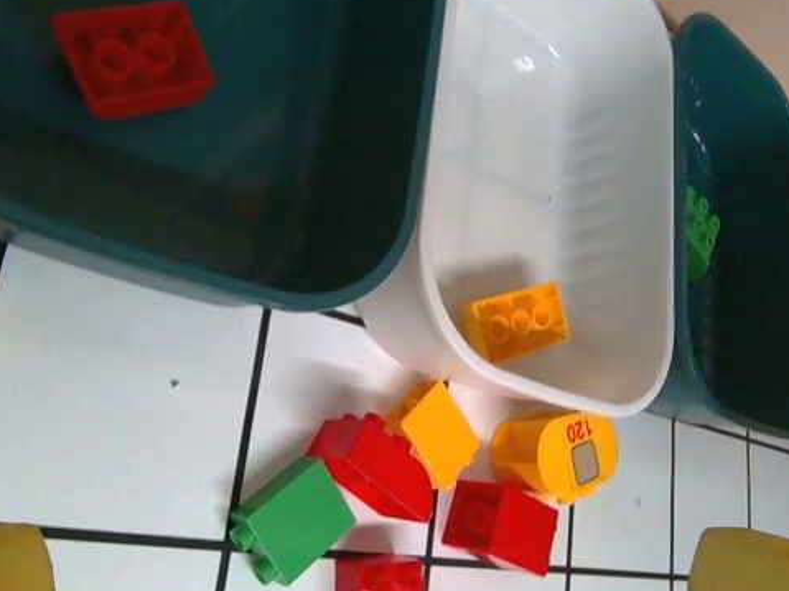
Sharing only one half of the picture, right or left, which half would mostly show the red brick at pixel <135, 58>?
left
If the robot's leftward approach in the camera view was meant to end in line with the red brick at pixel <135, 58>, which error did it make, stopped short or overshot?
stopped short
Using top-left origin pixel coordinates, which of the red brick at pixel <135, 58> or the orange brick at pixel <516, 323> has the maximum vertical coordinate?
the orange brick
